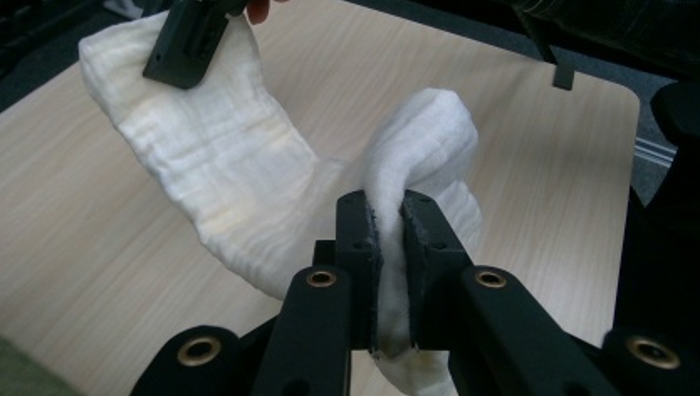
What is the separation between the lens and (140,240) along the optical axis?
30.3 centimetres

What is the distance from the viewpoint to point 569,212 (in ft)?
1.070

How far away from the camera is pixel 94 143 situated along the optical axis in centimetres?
35.8

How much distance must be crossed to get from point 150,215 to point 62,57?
5.029 feet

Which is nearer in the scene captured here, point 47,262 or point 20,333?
point 20,333

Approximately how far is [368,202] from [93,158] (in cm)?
34.8

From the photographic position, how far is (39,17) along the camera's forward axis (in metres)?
1.521

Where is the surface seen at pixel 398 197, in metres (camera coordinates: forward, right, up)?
(0.113, 0.015, 0.000)

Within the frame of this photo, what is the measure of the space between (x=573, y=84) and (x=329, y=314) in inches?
18.37

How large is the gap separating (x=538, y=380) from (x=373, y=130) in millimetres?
340

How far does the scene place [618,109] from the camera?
39.7 centimetres

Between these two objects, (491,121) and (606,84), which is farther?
(606,84)

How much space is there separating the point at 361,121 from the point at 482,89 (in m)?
0.148

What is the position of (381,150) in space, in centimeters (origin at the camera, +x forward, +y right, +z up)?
(12.7, 1.1, 1.7)

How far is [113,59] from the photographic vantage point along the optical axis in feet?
0.495

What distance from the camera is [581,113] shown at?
394 millimetres

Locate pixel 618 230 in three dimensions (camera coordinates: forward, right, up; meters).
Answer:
(0.317, 0.236, -0.029)

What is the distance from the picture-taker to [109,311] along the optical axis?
0.272 metres

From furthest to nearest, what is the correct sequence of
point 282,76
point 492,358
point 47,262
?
point 282,76 → point 47,262 → point 492,358

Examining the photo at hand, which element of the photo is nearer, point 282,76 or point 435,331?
point 435,331

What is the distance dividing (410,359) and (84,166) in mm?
373

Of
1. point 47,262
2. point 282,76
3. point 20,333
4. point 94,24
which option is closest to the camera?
point 20,333

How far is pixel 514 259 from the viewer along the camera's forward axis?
30.1cm
